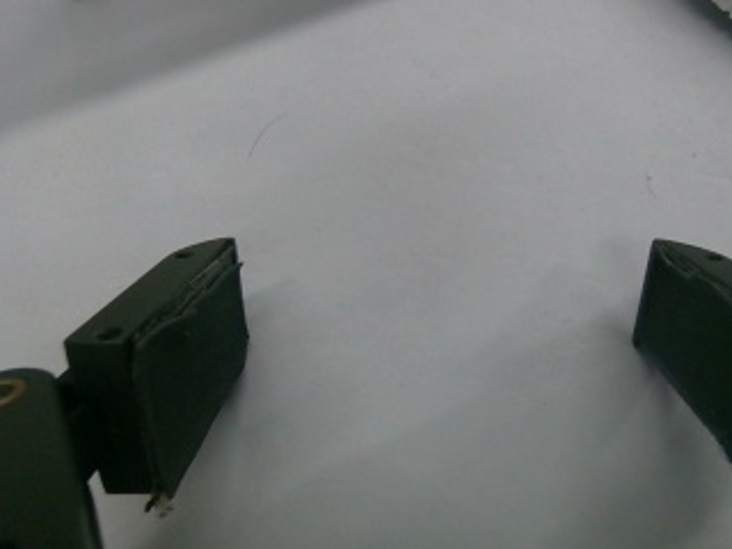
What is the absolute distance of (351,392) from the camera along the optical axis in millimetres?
101

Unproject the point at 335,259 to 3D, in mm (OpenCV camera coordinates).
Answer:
(-7, -3, 114)

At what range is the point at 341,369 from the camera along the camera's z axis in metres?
0.10

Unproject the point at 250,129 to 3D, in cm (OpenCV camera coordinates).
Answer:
(-2.9, -3.7, 13.1)

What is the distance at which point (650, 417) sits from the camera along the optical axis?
94 mm

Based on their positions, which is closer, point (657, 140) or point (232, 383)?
point (232, 383)

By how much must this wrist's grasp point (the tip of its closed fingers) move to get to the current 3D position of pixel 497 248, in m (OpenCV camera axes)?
(0.011, -0.008, 0.002)

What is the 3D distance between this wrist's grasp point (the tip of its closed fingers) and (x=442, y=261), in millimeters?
6

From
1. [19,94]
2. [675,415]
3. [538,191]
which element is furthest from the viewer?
[19,94]

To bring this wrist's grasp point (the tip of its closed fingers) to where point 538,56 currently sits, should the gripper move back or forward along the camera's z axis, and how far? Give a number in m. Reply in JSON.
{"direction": "forward", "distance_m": 0.027}

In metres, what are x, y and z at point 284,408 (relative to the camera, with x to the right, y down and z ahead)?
(-0.016, 0.027, 0.100)

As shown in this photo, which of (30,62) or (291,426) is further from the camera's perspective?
(30,62)

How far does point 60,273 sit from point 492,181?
0.10m

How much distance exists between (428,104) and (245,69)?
5.2 cm

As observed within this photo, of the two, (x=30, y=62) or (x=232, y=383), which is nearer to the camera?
(x=232, y=383)

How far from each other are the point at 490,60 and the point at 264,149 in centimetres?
6.8

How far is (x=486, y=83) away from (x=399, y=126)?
0.03 m

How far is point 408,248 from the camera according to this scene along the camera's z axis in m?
0.11

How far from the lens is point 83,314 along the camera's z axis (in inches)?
4.41

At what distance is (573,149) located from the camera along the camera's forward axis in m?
0.12

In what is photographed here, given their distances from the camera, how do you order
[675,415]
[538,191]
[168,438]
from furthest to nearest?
[538,191] → [675,415] → [168,438]

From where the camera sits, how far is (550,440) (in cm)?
9.4

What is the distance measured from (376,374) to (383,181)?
0.05 meters

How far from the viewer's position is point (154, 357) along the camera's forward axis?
0.216ft

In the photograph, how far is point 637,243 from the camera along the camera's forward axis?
110 millimetres

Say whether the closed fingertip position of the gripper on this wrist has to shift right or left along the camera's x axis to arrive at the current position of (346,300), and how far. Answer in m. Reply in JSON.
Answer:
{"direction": "left", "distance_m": 0.024}

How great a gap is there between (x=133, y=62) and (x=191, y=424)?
0.370ft
